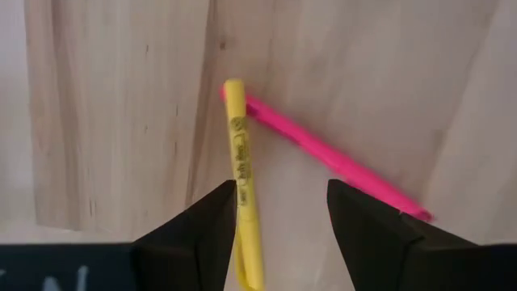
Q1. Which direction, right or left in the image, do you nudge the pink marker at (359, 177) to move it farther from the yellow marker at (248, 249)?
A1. right

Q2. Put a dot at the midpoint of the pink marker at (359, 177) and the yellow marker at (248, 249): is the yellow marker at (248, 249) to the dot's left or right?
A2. left

